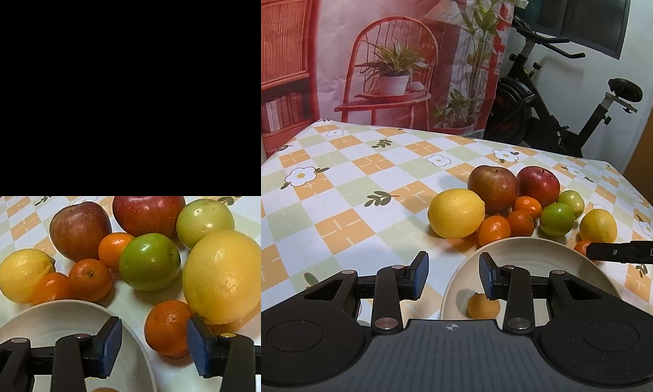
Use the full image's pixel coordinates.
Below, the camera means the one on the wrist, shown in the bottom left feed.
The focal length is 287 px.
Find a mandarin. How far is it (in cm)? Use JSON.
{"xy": [168, 327], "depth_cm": 17.2}
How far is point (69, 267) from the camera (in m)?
0.309
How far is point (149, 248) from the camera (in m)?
0.216
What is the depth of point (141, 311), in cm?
22.9
